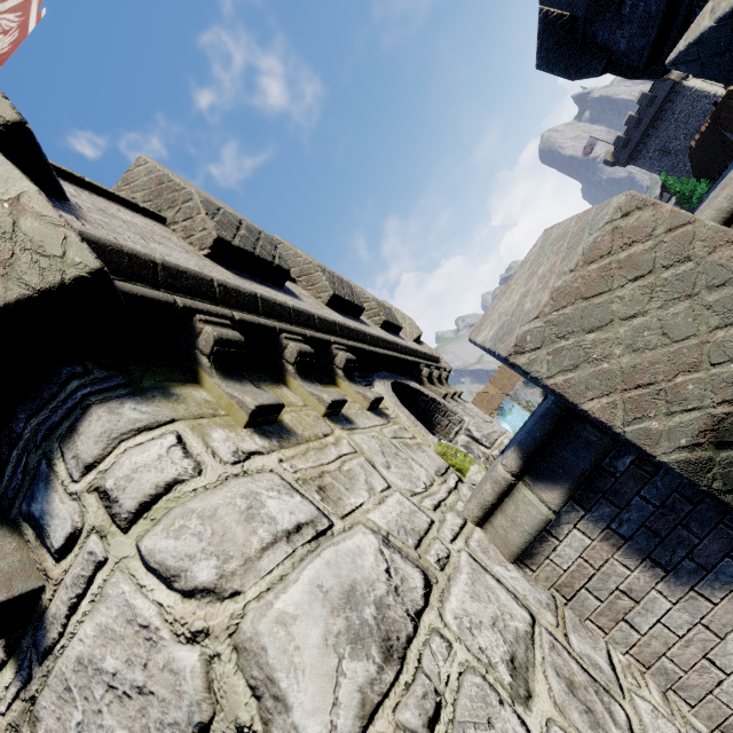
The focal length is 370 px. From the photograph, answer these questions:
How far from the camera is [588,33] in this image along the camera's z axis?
9336 mm

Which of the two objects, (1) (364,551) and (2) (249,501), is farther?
(1) (364,551)

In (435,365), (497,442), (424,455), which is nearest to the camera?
(424,455)

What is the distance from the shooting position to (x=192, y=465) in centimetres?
188

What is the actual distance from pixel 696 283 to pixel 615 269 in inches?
17.0

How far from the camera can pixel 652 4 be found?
25.9 ft

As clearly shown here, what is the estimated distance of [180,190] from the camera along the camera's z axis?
4.14 metres

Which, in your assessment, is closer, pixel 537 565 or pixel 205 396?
pixel 205 396

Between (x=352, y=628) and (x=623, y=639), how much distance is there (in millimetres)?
2422

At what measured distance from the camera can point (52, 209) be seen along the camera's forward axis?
199cm

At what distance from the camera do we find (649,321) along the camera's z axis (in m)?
2.29

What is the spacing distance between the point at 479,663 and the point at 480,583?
67cm

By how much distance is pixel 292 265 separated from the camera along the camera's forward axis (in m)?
6.59

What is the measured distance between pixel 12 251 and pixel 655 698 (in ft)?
15.3

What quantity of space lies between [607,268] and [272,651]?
2791mm

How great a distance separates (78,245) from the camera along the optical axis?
194 centimetres

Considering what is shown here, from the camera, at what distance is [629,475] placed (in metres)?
2.72

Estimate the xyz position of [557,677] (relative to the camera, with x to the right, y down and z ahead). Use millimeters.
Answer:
(1058, 1725, 2033)

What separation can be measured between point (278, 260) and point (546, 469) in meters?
4.00

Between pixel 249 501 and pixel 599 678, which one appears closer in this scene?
pixel 249 501

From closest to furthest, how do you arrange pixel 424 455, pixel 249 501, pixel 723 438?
pixel 249 501 < pixel 723 438 < pixel 424 455

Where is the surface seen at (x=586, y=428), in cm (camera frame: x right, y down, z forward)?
(172, 49, 285)

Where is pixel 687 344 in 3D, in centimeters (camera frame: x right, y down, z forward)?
(194, -13, 221)
